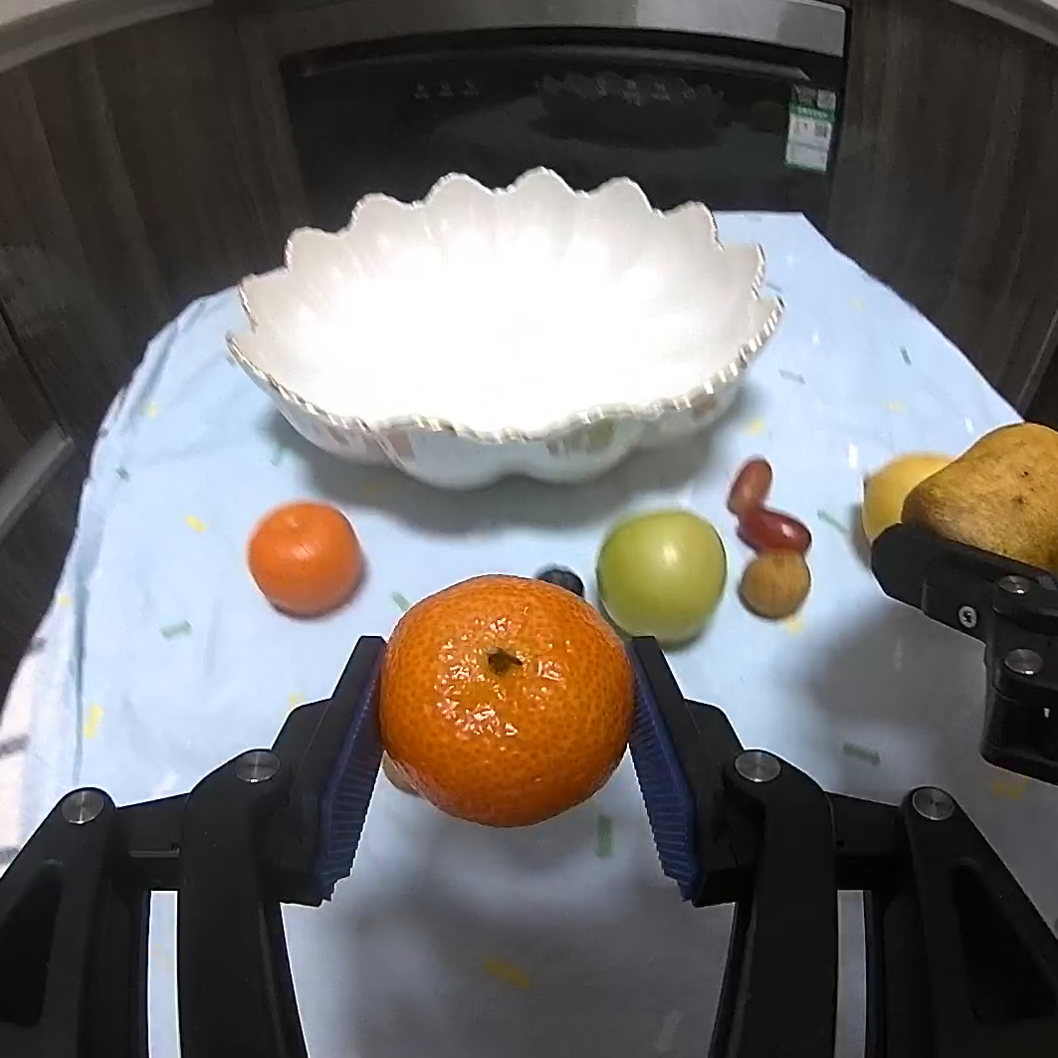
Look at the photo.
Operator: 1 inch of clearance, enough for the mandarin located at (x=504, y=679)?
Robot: no
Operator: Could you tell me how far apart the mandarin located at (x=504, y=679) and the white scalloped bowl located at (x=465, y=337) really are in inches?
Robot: 12 inches
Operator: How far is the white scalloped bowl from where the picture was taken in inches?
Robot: 14 inches
